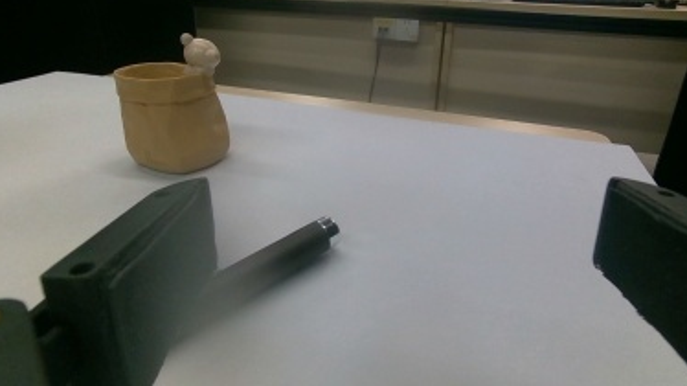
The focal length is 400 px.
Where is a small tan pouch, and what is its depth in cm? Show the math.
Position in the image: (177, 131)
Endpoints: (124, 124), (220, 108)
Size in pixels = √((220 − 124)² + (124 − 108)²) = 97 px
Physical size ≈ 7.4 cm
Depth = focal length × physical size ÷ size in pixels = 400 × 7.4 ÷ 97 = 30.5 cm
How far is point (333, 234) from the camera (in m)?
0.234
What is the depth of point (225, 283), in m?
0.196
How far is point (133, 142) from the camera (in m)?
0.323
